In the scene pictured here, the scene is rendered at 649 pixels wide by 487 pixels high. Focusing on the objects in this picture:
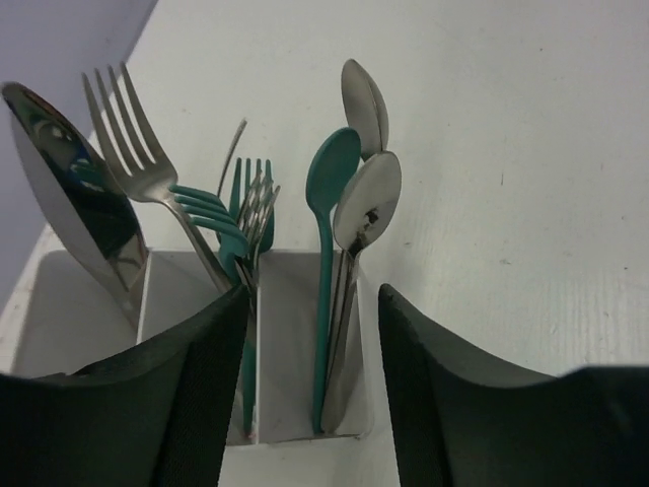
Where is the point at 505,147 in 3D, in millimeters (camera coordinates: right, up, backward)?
(129, 73, -291)

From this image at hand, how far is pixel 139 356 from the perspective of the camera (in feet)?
0.27

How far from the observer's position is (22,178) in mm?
411

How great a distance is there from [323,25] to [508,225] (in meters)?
0.28

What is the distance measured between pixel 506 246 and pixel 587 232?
0.05m

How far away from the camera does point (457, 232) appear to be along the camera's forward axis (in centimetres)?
27.6

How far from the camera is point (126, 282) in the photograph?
195mm

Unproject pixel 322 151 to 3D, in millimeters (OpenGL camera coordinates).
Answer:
(-4, 45, -190)

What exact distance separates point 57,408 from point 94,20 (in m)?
0.58

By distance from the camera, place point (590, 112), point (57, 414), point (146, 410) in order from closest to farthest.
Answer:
1. point (57, 414)
2. point (146, 410)
3. point (590, 112)

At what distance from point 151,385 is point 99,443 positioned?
1.5cm

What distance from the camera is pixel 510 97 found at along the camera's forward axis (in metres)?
0.30

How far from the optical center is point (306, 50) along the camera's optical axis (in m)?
0.39

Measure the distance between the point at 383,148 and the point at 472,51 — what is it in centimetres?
20.9

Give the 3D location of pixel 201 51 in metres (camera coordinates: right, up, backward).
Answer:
(-0.144, 0.217, -0.435)

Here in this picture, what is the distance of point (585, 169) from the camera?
268 millimetres

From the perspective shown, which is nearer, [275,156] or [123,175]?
[123,175]

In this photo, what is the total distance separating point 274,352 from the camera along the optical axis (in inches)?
7.80

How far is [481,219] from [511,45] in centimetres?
16.2

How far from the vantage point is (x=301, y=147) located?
34.3 centimetres

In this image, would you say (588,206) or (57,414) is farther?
(588,206)

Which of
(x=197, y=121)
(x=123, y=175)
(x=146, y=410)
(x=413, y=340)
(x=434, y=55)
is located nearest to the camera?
(x=146, y=410)

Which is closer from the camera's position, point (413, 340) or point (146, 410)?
point (146, 410)
